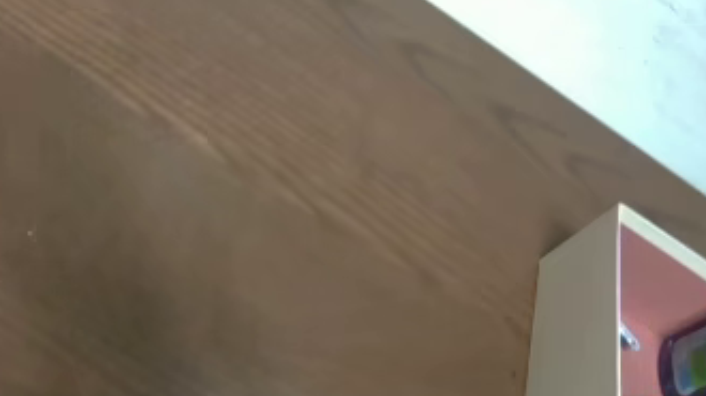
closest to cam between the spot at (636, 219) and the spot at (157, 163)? spot at (157, 163)
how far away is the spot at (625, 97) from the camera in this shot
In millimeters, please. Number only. 753
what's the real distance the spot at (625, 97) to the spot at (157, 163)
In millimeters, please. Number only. 520
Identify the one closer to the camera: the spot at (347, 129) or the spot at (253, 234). spot at (253, 234)
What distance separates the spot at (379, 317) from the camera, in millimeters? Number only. 474
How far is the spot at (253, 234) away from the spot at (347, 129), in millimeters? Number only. 145
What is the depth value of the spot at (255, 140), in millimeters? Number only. 510
